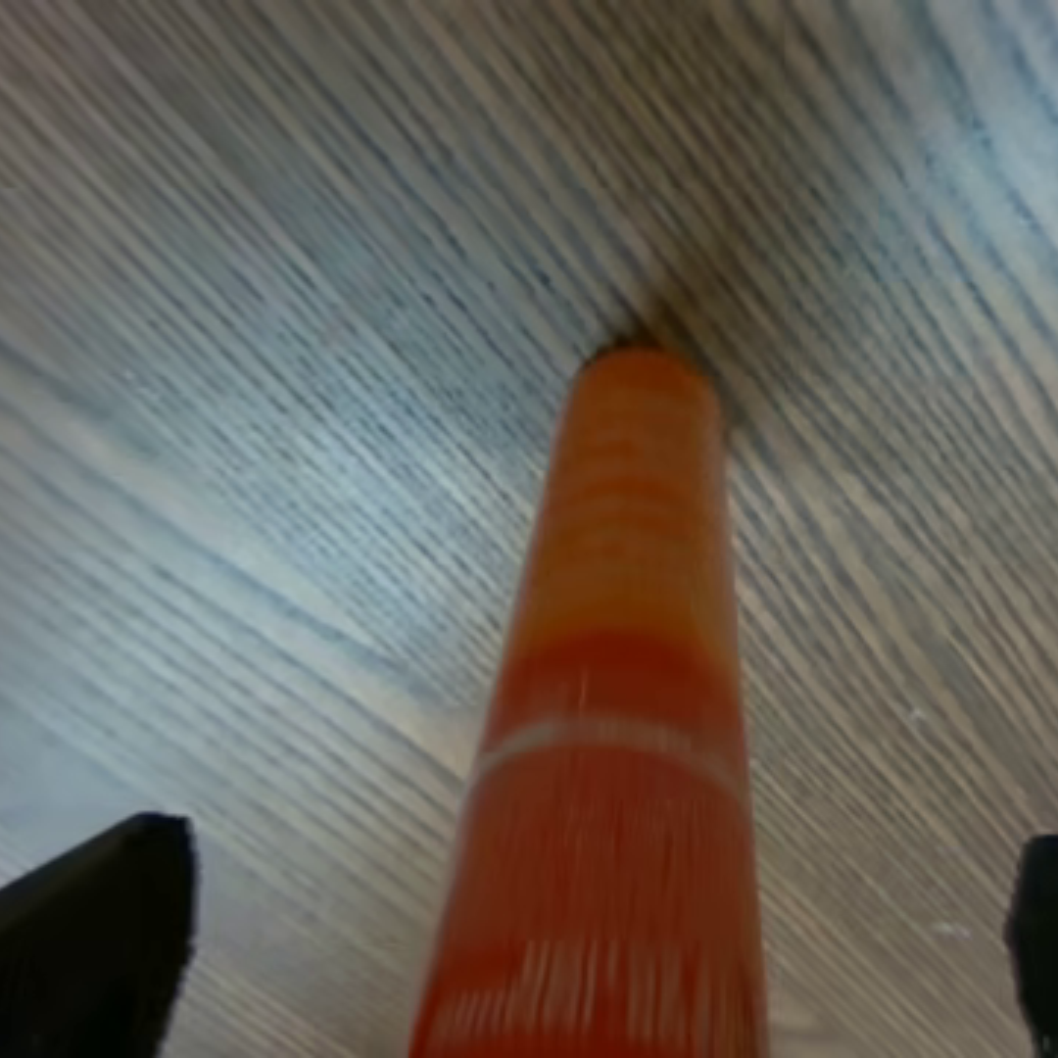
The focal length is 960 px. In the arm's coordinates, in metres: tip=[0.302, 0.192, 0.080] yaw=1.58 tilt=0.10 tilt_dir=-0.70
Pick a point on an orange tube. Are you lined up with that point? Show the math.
Orange tube: at (601, 924)
Where the gripper would land: (632, 479)
Error right in the picture ≈ 0.002 m
Error up in the picture ≈ 0.018 m (measured in the arm's xy plane; from this camera angle, the point appears below the landing spot)
Picture right, in the arm's axes = (cos(yaw), sin(yaw)) = (cos(1.58), sin(1.58)) = (-0.009, 1.000)
Picture up, in the arm's axes = (-sin(yaw), cos(yaw)) = (-1.000, -0.009)
Move = error right × picture right + error up × picture up = 0.002 × (-0.009, 1.000) + 0.018 × (-1.000, -0.009) = (-0.018, 0.002) m
Target = tip + move = (0.302, 0.192) + (-0.018, 0.002) = (0.284, 0.194) m
Length of the move = √((-0.018)² + 0.002²) = 0.018 m
Lined up (within 0.02 m)? 0.018 < 0.02, so yes
